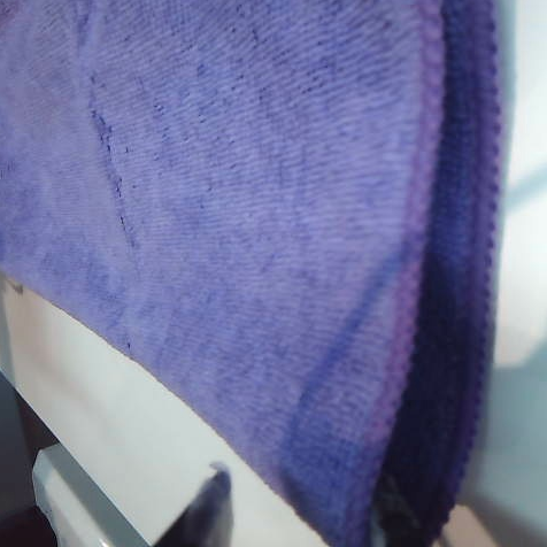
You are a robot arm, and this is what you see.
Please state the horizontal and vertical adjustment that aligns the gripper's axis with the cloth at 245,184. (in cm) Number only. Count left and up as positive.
(+2.1, +2.8)
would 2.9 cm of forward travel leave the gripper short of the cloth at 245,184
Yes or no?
yes
